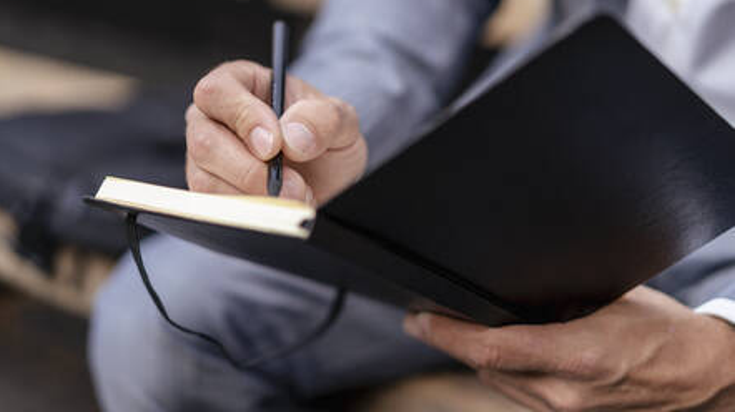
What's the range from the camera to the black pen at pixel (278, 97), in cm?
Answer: 78.7 cm.
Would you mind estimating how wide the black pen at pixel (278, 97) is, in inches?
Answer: 0.3 in.
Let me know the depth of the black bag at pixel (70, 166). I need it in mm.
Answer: 1354 mm.
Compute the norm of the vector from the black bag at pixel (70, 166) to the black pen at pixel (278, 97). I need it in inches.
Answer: 24.0 in.
